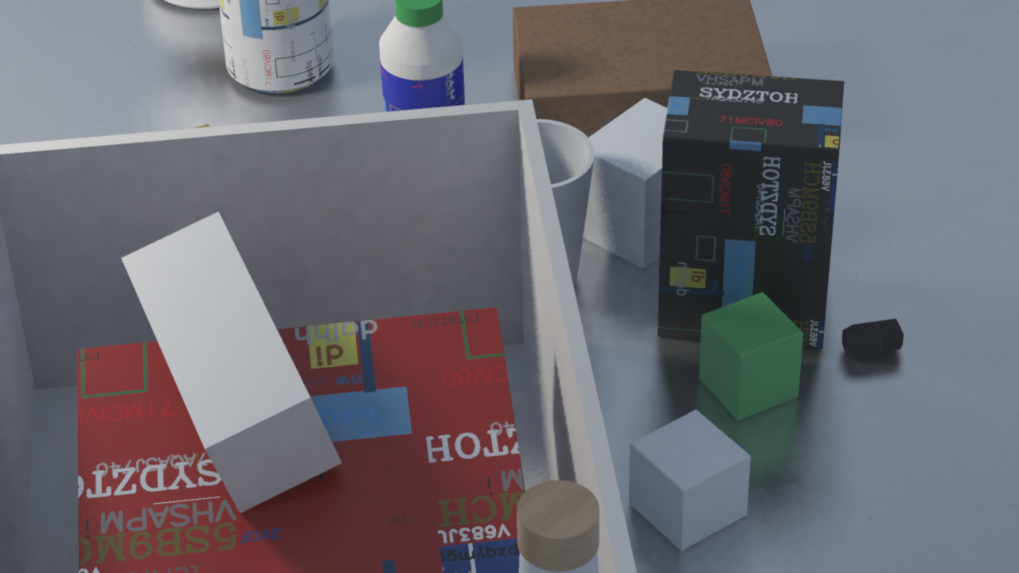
distance camera to the block located at column 689, row 479: 1.23 m
the box located at column 747, row 197 vs the spot at pixel column 303, row 59 nearer: The box located at column 747, row 197
the spot at pixel column 774, row 249 z distance from camera: 1.34 m
distance from camera to the bottle located at column 421, row 58: 1.48 m
front-most of the spot at pixel column 314, row 418, the spot at pixel column 866, row 272: The spot at pixel column 314, row 418
d(the block located at column 689, row 479, the spot at pixel column 400, row 180): 0.23 m
distance from the bottle located at column 421, row 58 to the box located at column 747, row 197: 0.26 m
spatial distance the spot at pixel column 314, row 418 to the spot at pixel column 303, row 59: 0.52 m
